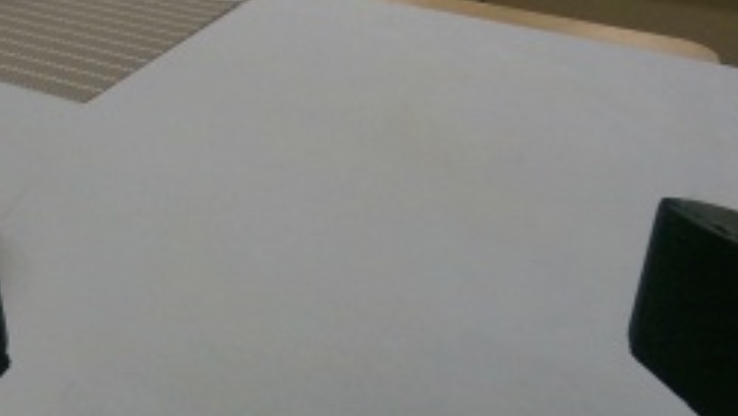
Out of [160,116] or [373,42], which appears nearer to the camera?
[160,116]

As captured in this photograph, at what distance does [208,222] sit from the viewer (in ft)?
0.695

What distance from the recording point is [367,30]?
1.215ft

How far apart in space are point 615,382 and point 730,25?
4.905 ft

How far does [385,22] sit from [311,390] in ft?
0.893

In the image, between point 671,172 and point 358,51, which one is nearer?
point 671,172

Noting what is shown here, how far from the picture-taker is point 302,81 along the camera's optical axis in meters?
0.308

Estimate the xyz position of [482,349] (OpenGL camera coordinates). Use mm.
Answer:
(31, -39, -183)

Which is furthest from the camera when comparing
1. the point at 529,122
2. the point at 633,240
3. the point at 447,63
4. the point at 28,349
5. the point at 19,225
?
the point at 447,63

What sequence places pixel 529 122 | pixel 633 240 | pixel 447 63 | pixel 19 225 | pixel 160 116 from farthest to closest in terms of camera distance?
pixel 447 63 > pixel 529 122 > pixel 160 116 > pixel 633 240 > pixel 19 225

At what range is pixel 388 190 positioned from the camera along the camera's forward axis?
0.242 meters

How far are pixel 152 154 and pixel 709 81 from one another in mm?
283

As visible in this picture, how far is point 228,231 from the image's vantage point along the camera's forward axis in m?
0.209

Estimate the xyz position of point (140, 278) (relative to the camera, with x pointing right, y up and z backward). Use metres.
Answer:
(-0.069, -0.021, -0.186)

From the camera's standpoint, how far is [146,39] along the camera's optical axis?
12.91 inches

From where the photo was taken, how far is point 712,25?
4.790 feet

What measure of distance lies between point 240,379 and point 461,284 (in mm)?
76

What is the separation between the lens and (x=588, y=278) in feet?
0.701

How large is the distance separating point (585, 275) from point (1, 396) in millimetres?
174

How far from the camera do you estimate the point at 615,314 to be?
201mm

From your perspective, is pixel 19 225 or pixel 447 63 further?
pixel 447 63

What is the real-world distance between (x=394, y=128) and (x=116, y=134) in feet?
0.380

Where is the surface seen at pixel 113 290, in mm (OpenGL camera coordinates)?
(-76, -24, -180)
